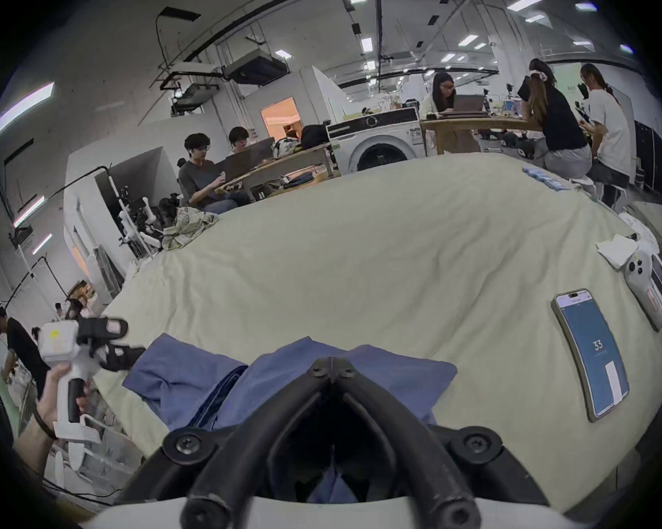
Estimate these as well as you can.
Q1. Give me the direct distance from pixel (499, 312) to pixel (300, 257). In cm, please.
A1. The real-world distance between pixel (499, 312) and pixel (300, 257) is approximately 32.9 centimetres.

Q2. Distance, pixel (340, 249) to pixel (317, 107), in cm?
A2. A straight line from pixel (340, 249) to pixel (317, 107) would be 628.1 centimetres long.

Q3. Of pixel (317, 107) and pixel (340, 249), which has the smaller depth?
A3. Comparing pixel (317, 107) with pixel (340, 249), the nearer to the camera is pixel (340, 249).

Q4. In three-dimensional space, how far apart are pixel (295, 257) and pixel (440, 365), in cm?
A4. Going straight from pixel (295, 257) to pixel (440, 365) covers 31.5 centimetres.

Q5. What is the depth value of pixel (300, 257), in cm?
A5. Pixel (300, 257) sits 39.0 centimetres from the camera.

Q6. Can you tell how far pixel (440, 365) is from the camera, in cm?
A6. The distance between the lens and pixel (440, 365) is 14.0 centimetres.

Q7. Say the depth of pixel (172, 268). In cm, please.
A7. Pixel (172, 268) lies at roughly 62.6 centimetres from the camera.

